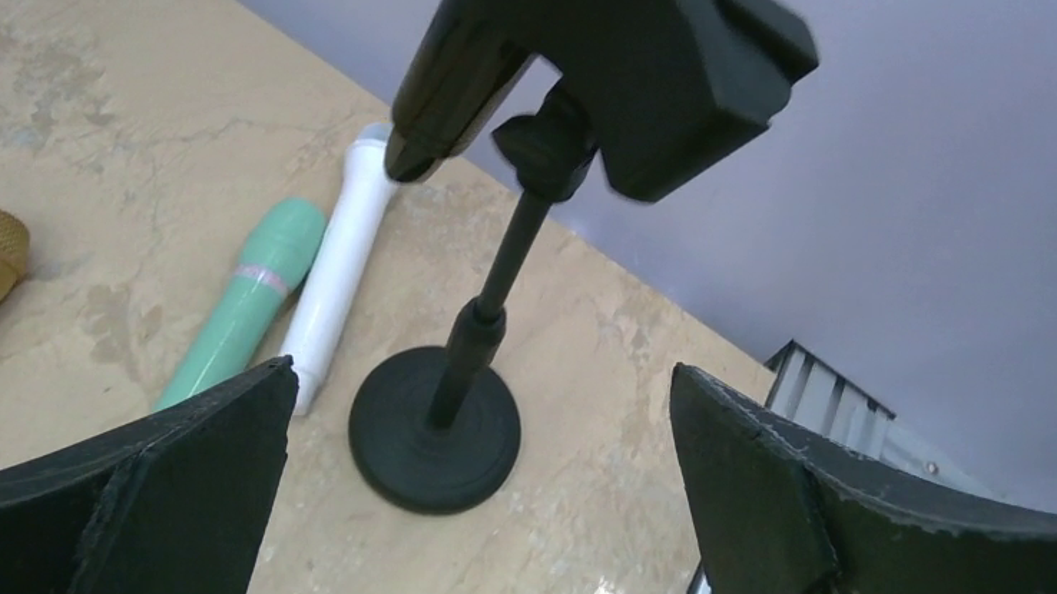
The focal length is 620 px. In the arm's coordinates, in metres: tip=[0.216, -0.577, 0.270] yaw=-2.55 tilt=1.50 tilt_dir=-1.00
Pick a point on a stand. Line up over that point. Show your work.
Stand: pixel (433, 428)
Going straight down, the gripper lands at: (397, 588)
Offset right in the picture ≈ 0.011 m
Offset up in the picture ≈ 0.086 m
Picture right, in the arm's axes = (cos(yaw), sin(yaw)) = (cos(-2.55), sin(-2.55)) = (-0.830, -0.558)
Picture up, in the arm's axes = (-sin(yaw), cos(yaw)) = (0.558, -0.830)
Move = offset right · picture right + offset up · picture up = 0.011 · (-0.830, -0.558) + 0.086 · (0.558, -0.830) = (0.039, -0.078) m
Target = tip + move = (0.216, -0.577) + (0.039, -0.078) = (0.255, -0.655) m
Distance to move = √(0.039² + (-0.078)²) = 0.087 m
Lined up already (within 0.02 m)? 0.087 ≥ 0.02, so no
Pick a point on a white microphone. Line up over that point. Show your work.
White microphone: pixel (331, 282)
Going straight down, the gripper lands at: (397, 588)
Offset right in the picture ≈ -0.065 m
Offset up in the picture ≈ 0.172 m
Picture right, in the arm's axes = (cos(yaw), sin(yaw)) = (cos(-2.55), sin(-2.55)) = (-0.830, -0.558)
Picture up, in the arm's axes = (-sin(yaw), cos(yaw)) = (0.558, -0.830)
Move = offset right · picture right + offset up · picture up = -0.065 · (-0.830, -0.558) + 0.172 · (0.558, -0.830) = (0.150, -0.106) m
Target = tip + move = (0.216, -0.577) + (0.150, -0.106) = (0.366, -0.683) m
Distance to move = √(0.150² + (-0.106)²) = 0.184 m
Lined up already (within 0.02 m)? 0.184 ≥ 0.02, so no
